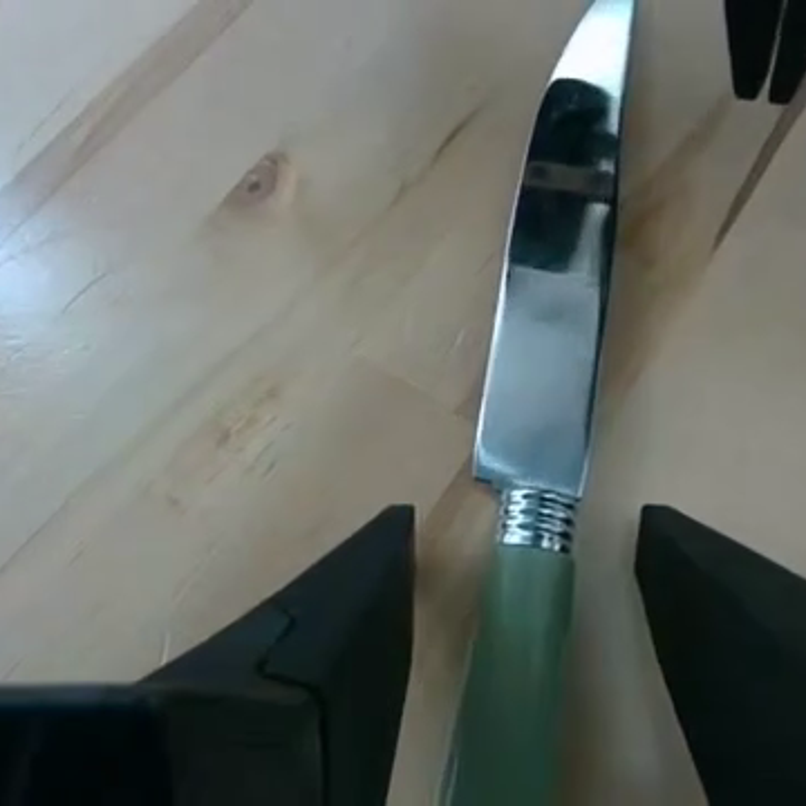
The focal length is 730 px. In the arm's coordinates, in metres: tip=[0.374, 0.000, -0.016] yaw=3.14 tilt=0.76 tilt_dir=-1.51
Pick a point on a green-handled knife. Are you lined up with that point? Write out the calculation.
Green-handled knife: at (538, 448)
Spot straight below the gripper: (532, 536)
Error right in the image: about 0.002 m
Error up in the image: about 0.012 m
Image right, in the arm's axes = (cos(yaw), sin(yaw)) = (cos(3.14), sin(3.14)) = (-1.000, 0.002)
Image up, in the arm's axes = (-sin(yaw), cos(yaw)) = (-0.002, -1.000)
Move = error right * image right + error up * image up = 0.002 * (-1.000, 0.002) + 0.012 * (-0.002, -1.000) = (-0.002, -0.012) m
Goal = tip + move = (0.374, 0.000) + (-0.002, -0.012) = (0.372, -0.012) m
Length of the move = sqrt((-0.002)^2 + (-0.012)^2) = 0.012 m
Lined up (within 0.02 m)? 0.012 < 0.02, so yes
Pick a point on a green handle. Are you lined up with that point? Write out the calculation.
Green handle: at (527, 639)
Spot straight below the gripper: (532, 536)
Error right in the image: about -0.001 m
Error up in the image: about -0.016 m
Image right, in the arm's axes = (cos(yaw), sin(yaw)) = (cos(3.14), sin(3.14)) = (-1.000, 0.002)
Image up, in the arm's axes = (-sin(yaw), cos(yaw)) = (-0.002, -1.000)
Move = error right * image right + error up * image up = -0.001 * (-1.000, 0.002) + (-0.016) * (-0.002, -1.000) = (0.001, 0.016) m
Goal = tip + move = (0.374, 0.000) + (0.001, 0.016) = (0.375, 0.016) m
Length of the move = sqrt(0.001^2 + 0.016^2) = 0.016 m
Lined up (within 0.02 m)? 0.016 < 0.02, so yes
